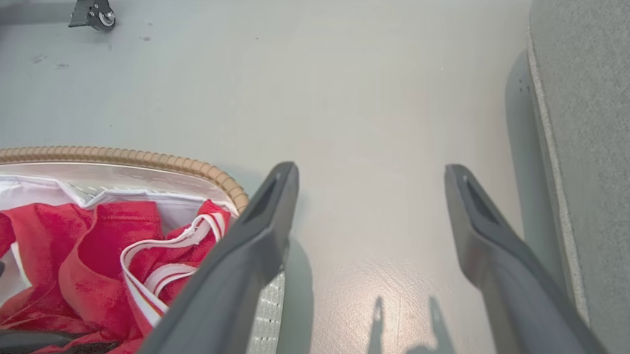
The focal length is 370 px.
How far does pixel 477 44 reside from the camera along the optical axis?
17.32 inches

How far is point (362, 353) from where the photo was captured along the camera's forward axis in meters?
0.339

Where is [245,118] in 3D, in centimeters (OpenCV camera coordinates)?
(-8.5, -7.3, 46.5)

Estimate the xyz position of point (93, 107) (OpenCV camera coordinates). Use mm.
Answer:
(-299, -95, 523)

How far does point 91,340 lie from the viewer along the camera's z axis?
268mm

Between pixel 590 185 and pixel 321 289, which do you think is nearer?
pixel 590 185

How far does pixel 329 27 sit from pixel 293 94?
119mm

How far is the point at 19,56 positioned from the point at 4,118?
4.75 inches

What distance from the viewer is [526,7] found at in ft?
1.462

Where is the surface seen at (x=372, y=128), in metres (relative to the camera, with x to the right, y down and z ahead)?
(0.068, -0.057, 0.424)

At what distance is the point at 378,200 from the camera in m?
0.389

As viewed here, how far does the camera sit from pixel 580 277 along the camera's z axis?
217 millimetres

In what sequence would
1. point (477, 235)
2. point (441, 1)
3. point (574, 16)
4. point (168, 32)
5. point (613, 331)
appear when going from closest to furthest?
point (477, 235), point (613, 331), point (574, 16), point (441, 1), point (168, 32)

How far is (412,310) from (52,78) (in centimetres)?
58.9

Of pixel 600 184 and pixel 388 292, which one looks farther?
pixel 388 292

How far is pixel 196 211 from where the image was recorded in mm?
323

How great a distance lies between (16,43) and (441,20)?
67.0 cm

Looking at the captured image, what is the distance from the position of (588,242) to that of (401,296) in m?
0.180

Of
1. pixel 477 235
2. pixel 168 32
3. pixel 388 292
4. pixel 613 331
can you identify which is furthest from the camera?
pixel 168 32

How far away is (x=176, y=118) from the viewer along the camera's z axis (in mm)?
486

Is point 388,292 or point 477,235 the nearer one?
point 477,235

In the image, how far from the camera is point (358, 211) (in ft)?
1.277

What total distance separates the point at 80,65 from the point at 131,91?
0.114m
